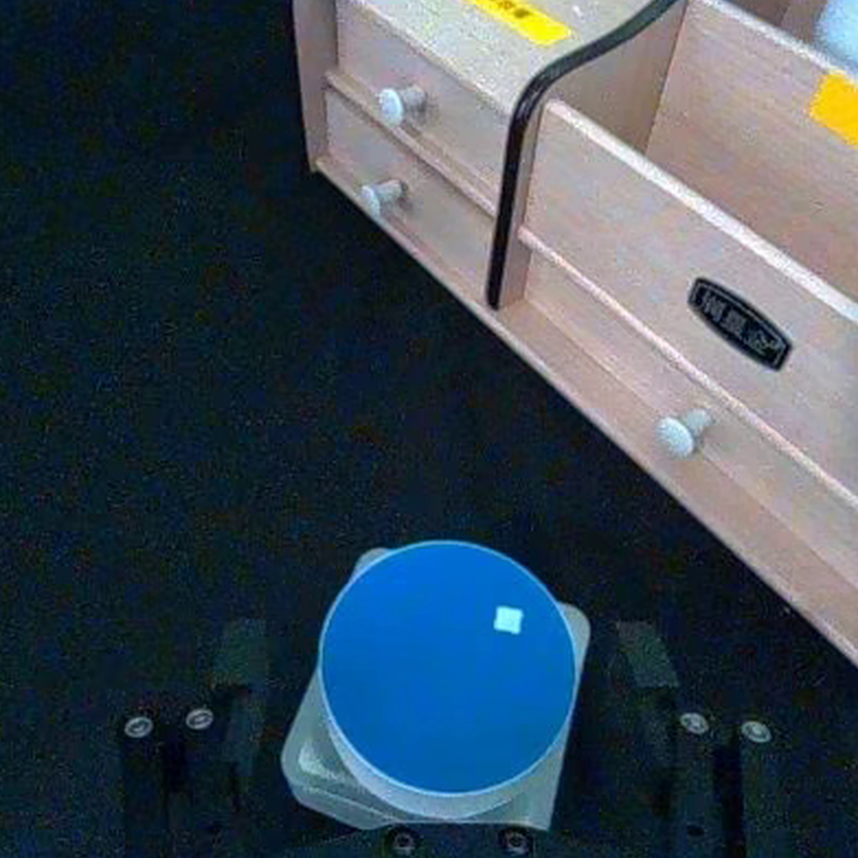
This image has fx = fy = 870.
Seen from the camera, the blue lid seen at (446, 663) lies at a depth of 0.178 m.
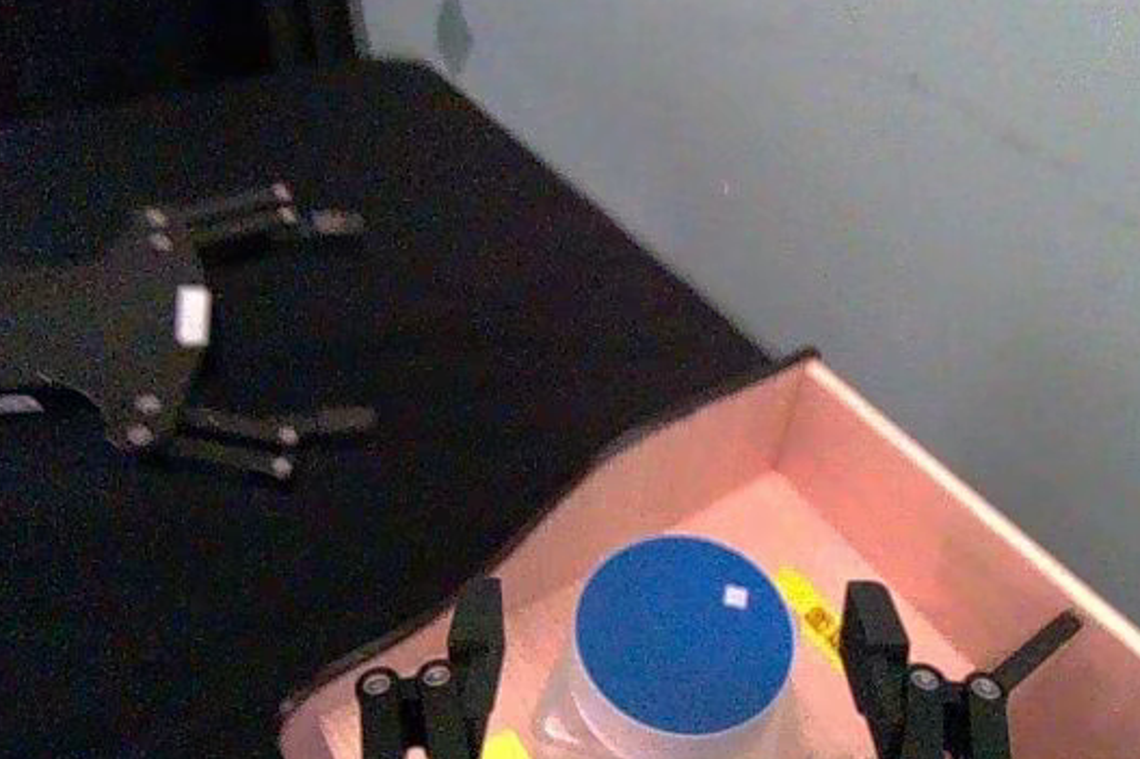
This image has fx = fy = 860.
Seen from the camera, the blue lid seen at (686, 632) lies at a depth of 0.200 m.
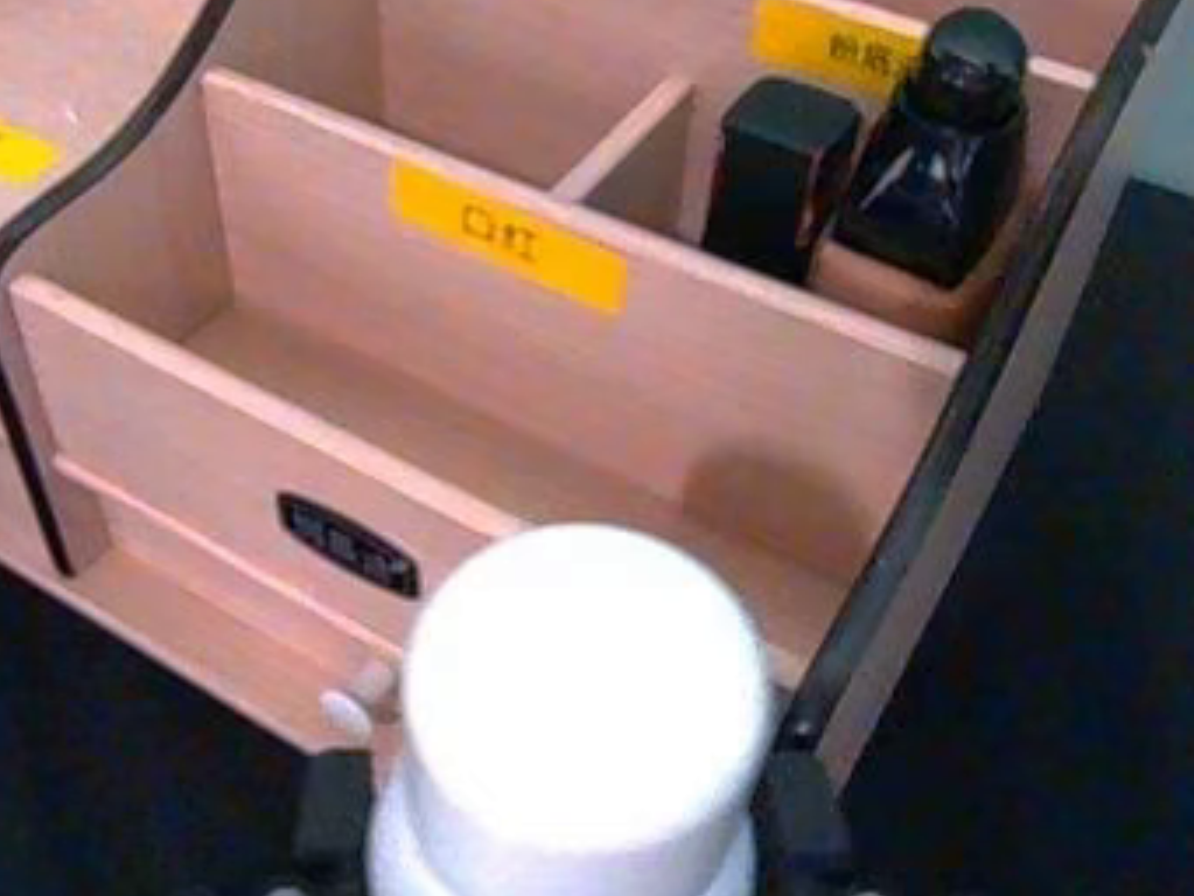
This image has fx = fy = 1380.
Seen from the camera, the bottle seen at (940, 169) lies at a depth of 0.223 m.
